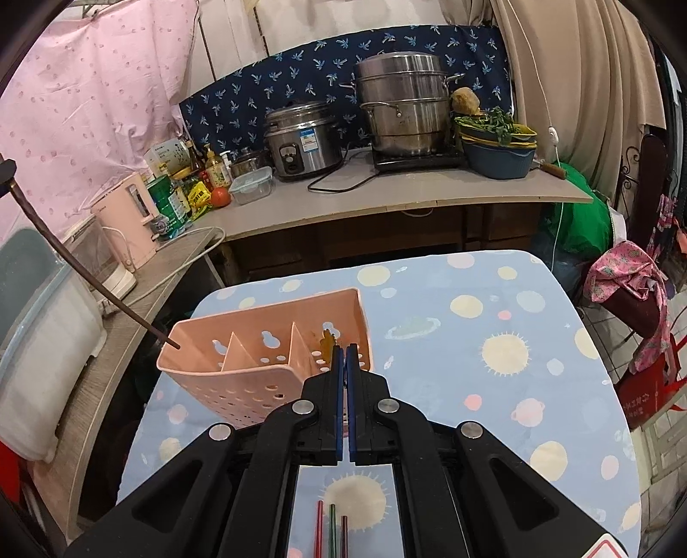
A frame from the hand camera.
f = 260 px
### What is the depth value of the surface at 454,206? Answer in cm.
~65.9 cm

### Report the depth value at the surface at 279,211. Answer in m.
~0.669 m

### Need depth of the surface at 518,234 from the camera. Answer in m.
~0.699 m

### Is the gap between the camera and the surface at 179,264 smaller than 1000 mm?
Yep

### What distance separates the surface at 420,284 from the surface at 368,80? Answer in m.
~0.602 m

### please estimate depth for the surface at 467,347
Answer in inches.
~11.7 in

